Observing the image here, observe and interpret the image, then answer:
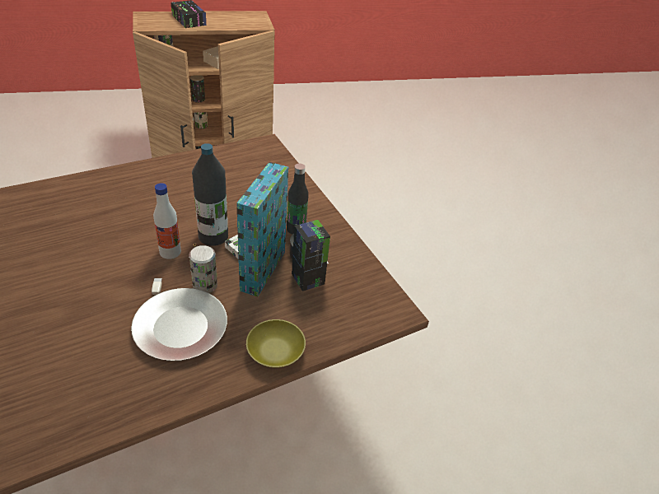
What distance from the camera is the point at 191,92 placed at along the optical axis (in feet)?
8.886

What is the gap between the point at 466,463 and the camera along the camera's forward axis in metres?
1.882

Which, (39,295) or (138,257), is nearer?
(39,295)

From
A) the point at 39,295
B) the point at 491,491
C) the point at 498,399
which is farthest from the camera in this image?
the point at 498,399

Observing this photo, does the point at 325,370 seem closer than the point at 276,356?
No

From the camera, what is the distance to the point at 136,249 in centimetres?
157.5

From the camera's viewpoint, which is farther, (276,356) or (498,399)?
(498,399)

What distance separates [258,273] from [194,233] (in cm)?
32.9

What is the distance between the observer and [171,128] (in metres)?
2.572

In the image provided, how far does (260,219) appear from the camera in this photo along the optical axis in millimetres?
1319

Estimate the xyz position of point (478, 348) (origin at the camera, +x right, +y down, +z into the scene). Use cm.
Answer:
(60.8, 41.6, 225.5)

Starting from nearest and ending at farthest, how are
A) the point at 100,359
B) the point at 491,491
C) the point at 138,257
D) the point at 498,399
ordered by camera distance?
the point at 100,359 → the point at 138,257 → the point at 491,491 → the point at 498,399

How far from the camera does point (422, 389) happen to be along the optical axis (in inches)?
82.22

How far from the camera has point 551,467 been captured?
1900mm

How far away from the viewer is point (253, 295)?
1482mm

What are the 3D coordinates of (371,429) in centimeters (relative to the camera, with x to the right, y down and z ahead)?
(14.7, 64.5, 194.6)

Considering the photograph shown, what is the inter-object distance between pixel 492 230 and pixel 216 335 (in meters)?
1.870

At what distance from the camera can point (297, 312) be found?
1.454m

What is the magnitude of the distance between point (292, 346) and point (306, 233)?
0.941 feet

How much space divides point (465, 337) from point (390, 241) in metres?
0.629

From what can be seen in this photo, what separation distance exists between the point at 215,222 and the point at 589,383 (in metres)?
1.603

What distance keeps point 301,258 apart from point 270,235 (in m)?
0.102

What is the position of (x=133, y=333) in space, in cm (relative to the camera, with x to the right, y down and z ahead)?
(-47.5, 20.8, 133.3)
